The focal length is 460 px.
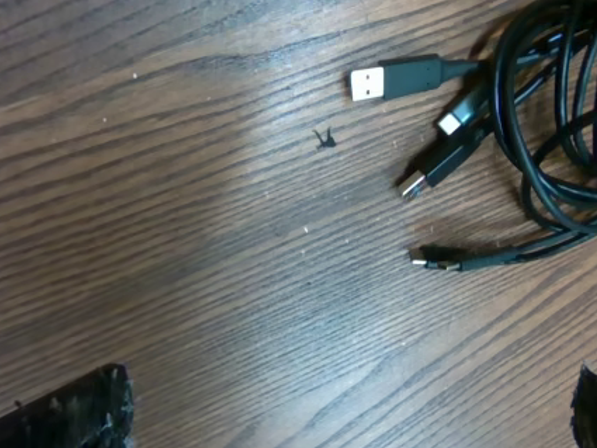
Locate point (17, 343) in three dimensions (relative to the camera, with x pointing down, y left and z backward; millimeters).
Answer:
(47, 109, -194)

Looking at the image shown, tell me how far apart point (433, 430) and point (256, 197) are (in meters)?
0.164

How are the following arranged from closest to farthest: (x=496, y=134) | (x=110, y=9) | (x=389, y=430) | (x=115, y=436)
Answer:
(x=115, y=436) → (x=110, y=9) → (x=496, y=134) → (x=389, y=430)

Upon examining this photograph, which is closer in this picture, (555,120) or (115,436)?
(115,436)

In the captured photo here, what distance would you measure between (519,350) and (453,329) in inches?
1.86

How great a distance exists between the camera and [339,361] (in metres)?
0.222

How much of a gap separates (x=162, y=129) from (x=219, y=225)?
4.3 cm

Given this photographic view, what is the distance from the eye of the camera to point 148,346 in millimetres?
203

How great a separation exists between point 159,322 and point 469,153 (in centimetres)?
15.3

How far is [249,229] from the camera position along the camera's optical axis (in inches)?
7.74

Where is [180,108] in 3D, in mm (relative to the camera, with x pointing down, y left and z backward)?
(-43, 44, -179)

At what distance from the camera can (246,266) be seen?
0.658ft

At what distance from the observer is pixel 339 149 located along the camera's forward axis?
19.3cm

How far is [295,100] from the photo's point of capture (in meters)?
0.185

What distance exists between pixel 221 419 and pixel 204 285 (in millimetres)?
69

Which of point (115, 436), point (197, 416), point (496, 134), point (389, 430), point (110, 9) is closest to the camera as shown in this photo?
point (115, 436)

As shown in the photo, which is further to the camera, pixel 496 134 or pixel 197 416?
pixel 197 416

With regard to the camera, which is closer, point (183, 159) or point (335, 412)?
point (183, 159)

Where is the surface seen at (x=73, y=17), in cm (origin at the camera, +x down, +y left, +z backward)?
(-7.0, 7.5, -16.6)

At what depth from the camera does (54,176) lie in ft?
0.588

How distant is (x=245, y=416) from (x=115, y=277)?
3.52 inches

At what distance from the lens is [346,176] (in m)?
0.197

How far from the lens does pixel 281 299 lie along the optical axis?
8.18 inches
